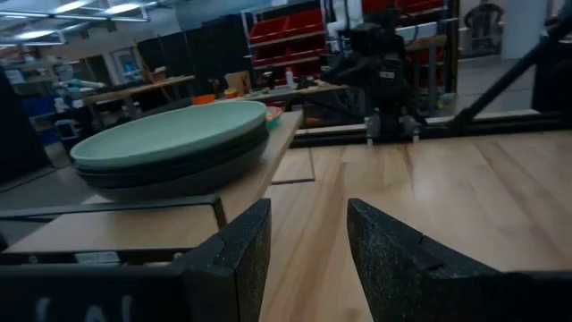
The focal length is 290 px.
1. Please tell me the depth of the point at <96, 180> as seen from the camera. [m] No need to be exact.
It's about 0.24 meters away.
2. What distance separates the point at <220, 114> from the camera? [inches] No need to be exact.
It's 15 inches away.
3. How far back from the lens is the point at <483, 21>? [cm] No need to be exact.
It's roughly 400 centimeters from the lens.
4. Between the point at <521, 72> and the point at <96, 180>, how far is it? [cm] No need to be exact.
It comes to 81 centimeters.
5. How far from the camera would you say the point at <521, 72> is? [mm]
629 millimeters from the camera.
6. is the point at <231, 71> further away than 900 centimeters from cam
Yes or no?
No
